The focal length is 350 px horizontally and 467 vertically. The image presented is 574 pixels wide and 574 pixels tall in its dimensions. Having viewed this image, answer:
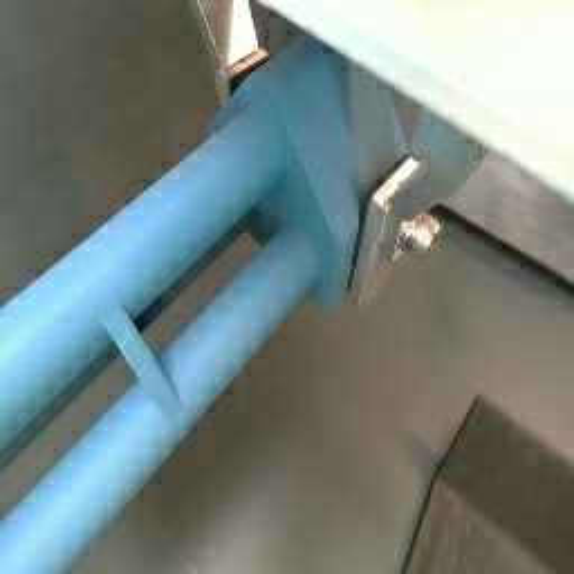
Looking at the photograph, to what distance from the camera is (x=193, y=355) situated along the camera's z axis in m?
0.11

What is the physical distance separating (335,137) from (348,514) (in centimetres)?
14.6

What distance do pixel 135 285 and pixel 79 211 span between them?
0.15 m

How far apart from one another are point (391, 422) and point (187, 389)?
145 mm

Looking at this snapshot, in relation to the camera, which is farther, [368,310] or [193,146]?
[193,146]

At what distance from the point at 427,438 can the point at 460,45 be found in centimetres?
18.0

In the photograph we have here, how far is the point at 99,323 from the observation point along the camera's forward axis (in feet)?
0.30

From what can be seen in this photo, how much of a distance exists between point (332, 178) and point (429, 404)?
145 millimetres

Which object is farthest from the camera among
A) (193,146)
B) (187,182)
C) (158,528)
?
(193,146)

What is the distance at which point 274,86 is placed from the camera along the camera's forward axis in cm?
11.1

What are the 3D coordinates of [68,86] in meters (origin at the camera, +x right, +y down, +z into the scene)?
(-0.131, -0.094, 0.214)

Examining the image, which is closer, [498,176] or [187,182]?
[187,182]

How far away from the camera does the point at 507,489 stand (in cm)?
17.3

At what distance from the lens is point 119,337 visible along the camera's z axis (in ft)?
0.30

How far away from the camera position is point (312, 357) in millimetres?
226

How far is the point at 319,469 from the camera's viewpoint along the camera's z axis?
0.20 meters

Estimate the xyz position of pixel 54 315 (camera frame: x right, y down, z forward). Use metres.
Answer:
(-0.056, 0.005, 0.087)

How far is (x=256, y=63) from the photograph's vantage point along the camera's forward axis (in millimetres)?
152

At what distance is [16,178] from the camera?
0.20m

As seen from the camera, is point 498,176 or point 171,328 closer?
point 171,328

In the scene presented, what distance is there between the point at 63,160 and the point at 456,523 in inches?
10.67

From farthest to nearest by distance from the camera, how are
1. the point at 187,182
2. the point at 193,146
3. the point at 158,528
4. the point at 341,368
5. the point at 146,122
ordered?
the point at 193,146 > the point at 146,122 > the point at 341,368 > the point at 158,528 > the point at 187,182

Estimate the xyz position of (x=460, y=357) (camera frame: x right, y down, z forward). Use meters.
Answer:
(0.118, 0.034, 0.228)
